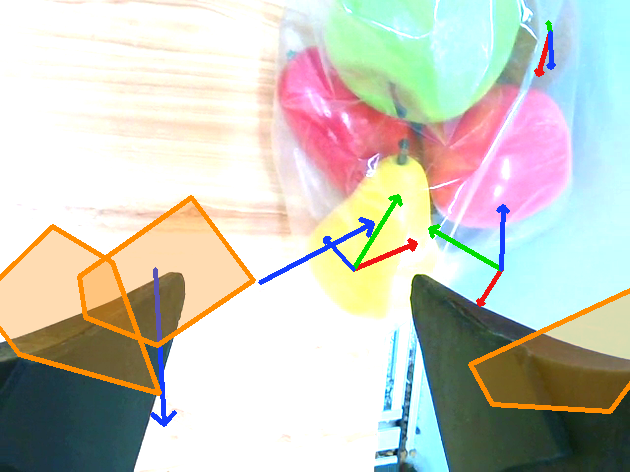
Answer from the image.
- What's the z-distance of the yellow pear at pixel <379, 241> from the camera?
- 18.7 centimeters
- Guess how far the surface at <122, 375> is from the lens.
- 10.3 centimeters
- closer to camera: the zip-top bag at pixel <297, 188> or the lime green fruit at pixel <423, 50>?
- The lime green fruit
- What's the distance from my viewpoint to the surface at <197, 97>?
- 23.6 centimeters
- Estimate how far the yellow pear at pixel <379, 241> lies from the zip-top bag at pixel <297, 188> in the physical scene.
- 9.4 centimeters
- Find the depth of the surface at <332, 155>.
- 21.1 centimeters
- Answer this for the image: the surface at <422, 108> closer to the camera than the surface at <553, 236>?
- Yes
